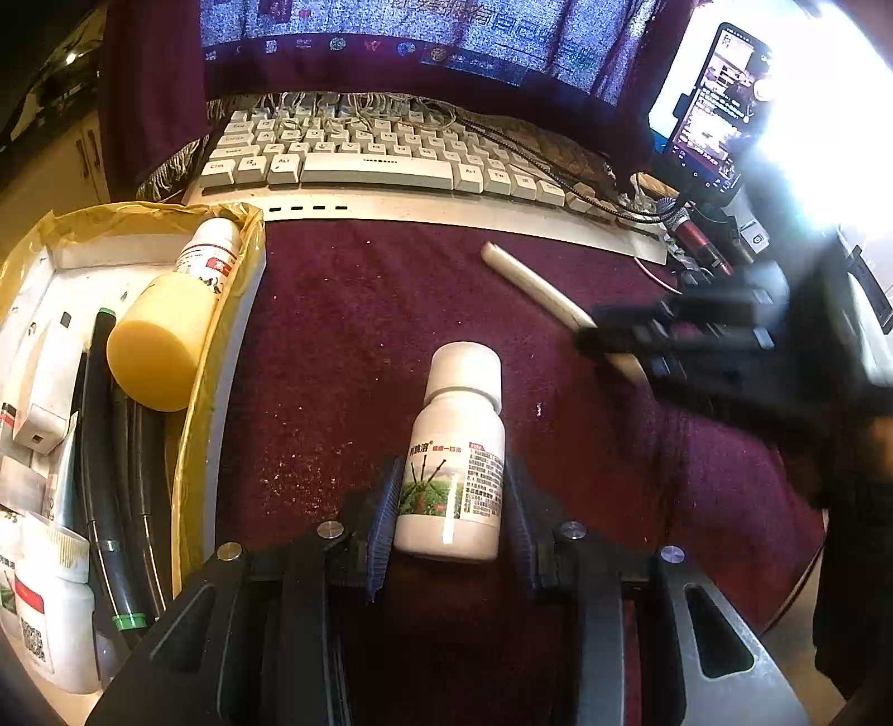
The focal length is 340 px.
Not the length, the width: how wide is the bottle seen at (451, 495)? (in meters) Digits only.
0.031

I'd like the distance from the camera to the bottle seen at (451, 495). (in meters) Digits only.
0.096

